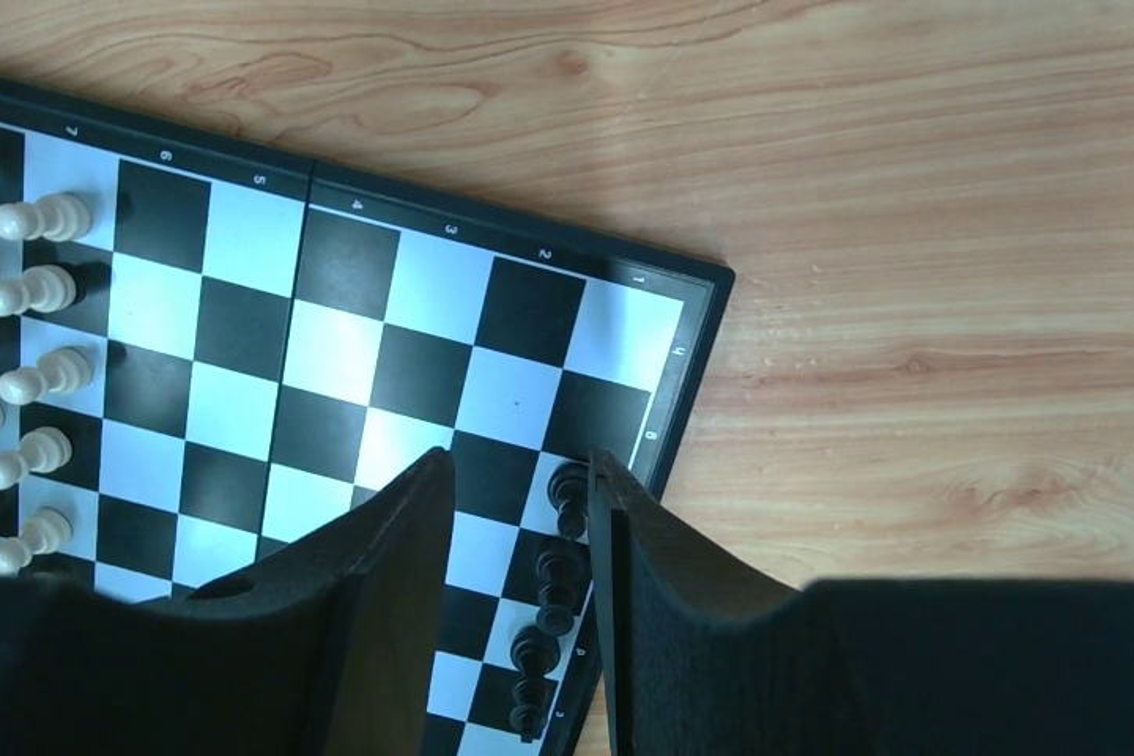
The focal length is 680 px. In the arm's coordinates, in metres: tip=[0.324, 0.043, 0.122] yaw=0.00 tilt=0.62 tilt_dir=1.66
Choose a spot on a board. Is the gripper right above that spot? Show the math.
Board: pixel (333, 318)
Going straight down, the gripper lands at: (544, 369)
Error right in the picture ≈ -0.073 m
Error up in the picture ≈ 0.016 m
Picture right, in the arm's axes = (cos(yaw), sin(yaw)) = (cos(0.00), sin(0.00)) = (1.000, 0.000)
Picture up, in the arm's axes = (-sin(yaw), cos(yaw)) = (0.000, 1.000)
Move = error right × picture right + error up × picture up = -0.073 × (1.000, 0.000) + 0.016 × (0.000, 1.000) = (-0.073, 0.016) m
Goal = tip + move = (0.324, 0.043) + (-0.073, 0.016) = (0.251, 0.059) m
Distance to move = √((-0.073)² + 0.016²) = 0.075 m
Lined up (within 0.02 m)? 0.075 ≥ 0.02, so no
